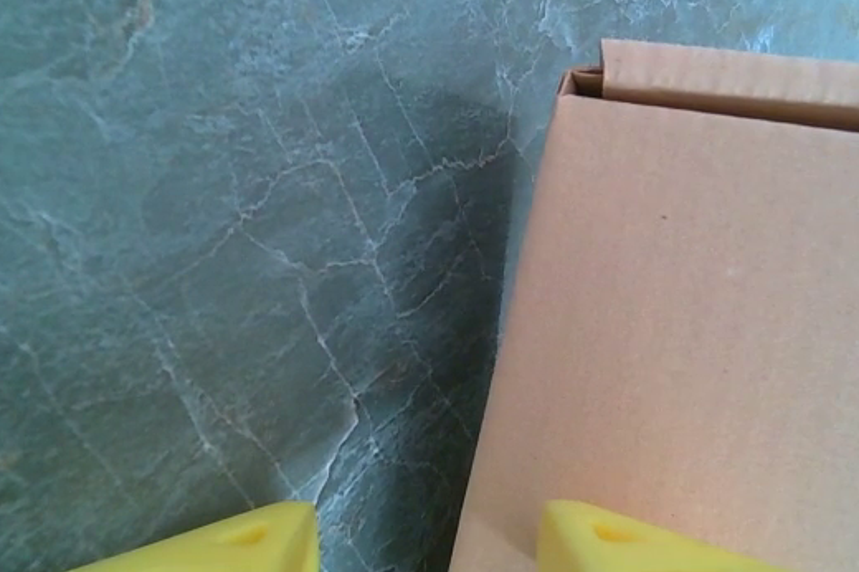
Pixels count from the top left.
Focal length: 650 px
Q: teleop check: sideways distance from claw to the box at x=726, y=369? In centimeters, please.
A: Just about 4 cm to the right.
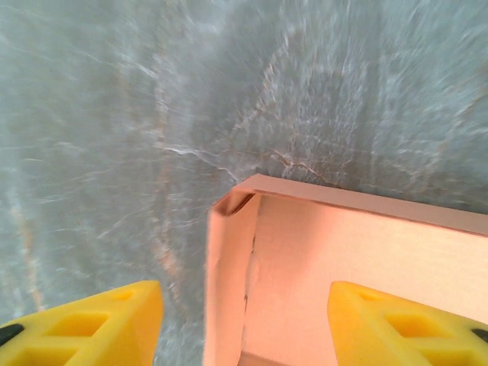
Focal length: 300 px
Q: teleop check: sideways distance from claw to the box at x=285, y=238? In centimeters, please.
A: Just about 2 cm to the right.
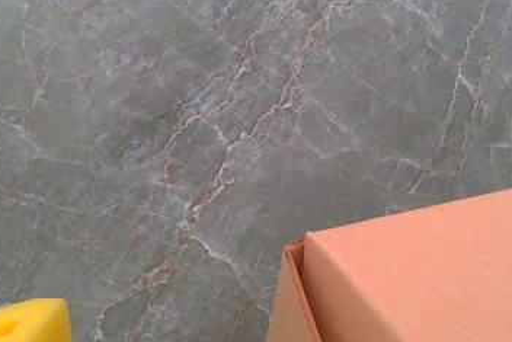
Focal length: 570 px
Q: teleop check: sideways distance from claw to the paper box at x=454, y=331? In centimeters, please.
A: Just about 3 cm to the right.
